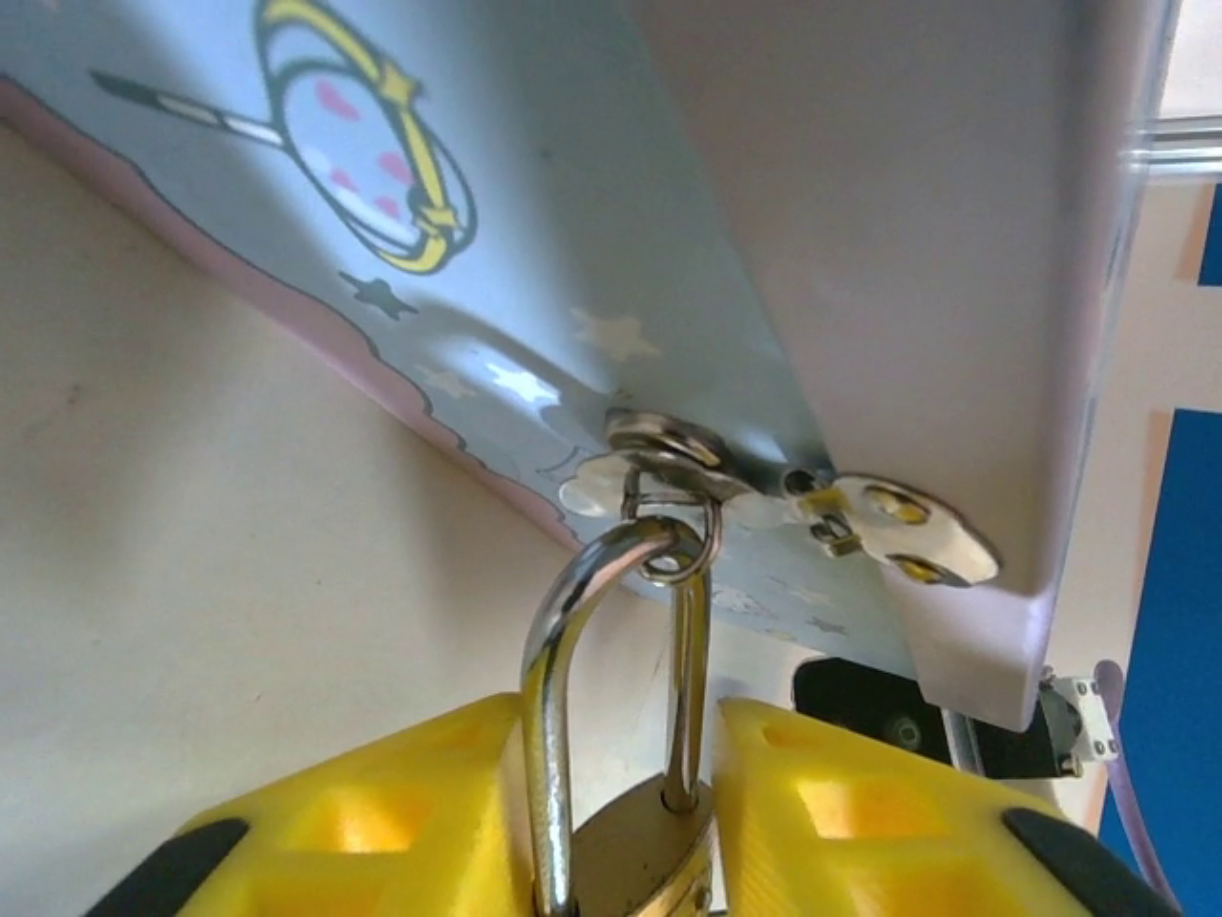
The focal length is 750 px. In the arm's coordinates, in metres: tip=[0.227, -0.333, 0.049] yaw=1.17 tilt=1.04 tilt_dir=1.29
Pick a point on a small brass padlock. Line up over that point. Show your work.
Small brass padlock: at (638, 858)
Going straight down, the gripper lands at: (433, 660)
Error right in the picture: about -0.004 m
Error up in the picture: about -0.013 m
Picture right, in the arm's axes = (cos(yaw), sin(yaw)) = (cos(1.17), sin(1.17)) = (0.390, 0.921)
Picture up, in the arm's axes = (-sin(yaw), cos(yaw)) = (-0.921, 0.390)
Move = error right * picture right + error up * picture up = -0.004 * (0.390, 0.921) + (-0.013) * (-0.921, 0.390) = (0.010, -0.009) m
Goal = tip + move = (0.227, -0.333) + (0.010, -0.009) = (0.237, -0.342) m
Length of the move = sqrt(0.010^2 + (-0.009)^2) = 0.013 m
Already lined up (within 0.02 m)? 0.013 < 0.02, so yes
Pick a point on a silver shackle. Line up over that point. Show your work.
Silver shackle: at (646, 539)
Going straight down, the gripper lands at: (433, 660)
Error right in the picture: about -0.003 m
Error up in the picture: about 0.030 m
Picture right, in the arm's axes = (cos(yaw), sin(yaw)) = (cos(1.17), sin(1.17)) = (0.390, 0.921)
Picture up, in the arm's axes = (-sin(yaw), cos(yaw)) = (-0.921, 0.390)
Move = error right * picture right + error up * picture up = -0.003 * (0.390, 0.921) + 0.030 * (-0.921, 0.390) = (-0.029, 0.009) m
Goal = tip + move = (0.227, -0.333) + (-0.029, 0.009) = (0.198, -0.324) m
Length of the move = sqrt((-0.029)^2 + 0.009^2) = 0.030 m
Already lined up (within 0.02 m)? 0.030 >= 0.02, so no
